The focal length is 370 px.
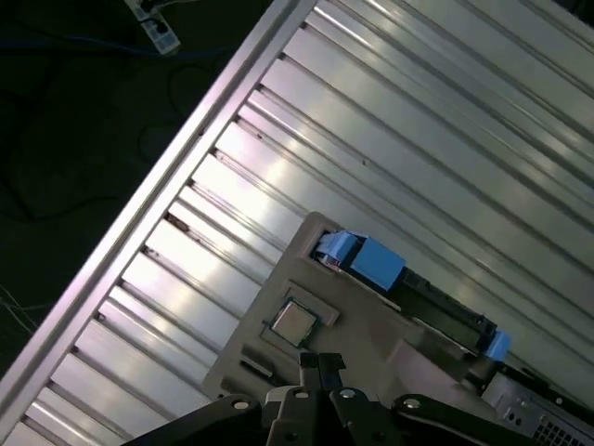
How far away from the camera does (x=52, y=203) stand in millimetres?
1161

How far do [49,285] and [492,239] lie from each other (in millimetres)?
1269

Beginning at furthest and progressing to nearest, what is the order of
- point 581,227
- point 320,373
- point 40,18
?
point 40,18
point 581,227
point 320,373

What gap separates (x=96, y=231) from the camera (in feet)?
3.817

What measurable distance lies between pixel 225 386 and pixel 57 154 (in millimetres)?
1140

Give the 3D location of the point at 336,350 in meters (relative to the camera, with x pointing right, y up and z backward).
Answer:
(0.040, -0.119, -0.357)

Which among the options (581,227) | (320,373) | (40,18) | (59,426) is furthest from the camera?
(40,18)

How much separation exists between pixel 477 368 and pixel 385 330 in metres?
0.106

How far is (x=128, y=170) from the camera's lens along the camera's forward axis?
116.8 centimetres

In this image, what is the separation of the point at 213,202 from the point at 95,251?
126mm

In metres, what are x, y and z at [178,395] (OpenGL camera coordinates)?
(-0.115, -0.164, -0.359)

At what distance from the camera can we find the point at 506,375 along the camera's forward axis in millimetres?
352

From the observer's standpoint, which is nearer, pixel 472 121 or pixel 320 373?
pixel 320 373

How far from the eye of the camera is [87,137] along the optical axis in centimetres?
116.6

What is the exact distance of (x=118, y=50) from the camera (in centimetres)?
117.3

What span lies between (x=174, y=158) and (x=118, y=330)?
179 mm

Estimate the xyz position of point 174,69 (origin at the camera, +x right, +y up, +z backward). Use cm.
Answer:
(-39.2, 51.3, -117.8)

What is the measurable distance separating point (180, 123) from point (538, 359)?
1116mm

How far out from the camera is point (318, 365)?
147 millimetres

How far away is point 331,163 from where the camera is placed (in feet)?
1.224

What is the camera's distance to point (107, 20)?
45.87 inches

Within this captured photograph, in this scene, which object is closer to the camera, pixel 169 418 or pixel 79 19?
pixel 169 418

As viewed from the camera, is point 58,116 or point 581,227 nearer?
point 581,227
